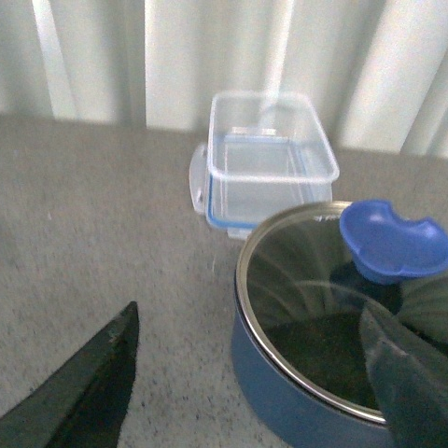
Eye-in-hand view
Should the TCP slide left or right to align with the blue bowl @ column 394, row 249?
a: left b: right
b
Distance the end effector must still advance to draw even with the blue bowl @ column 394, row 249?
a: 5 inches b: 10 inches
a
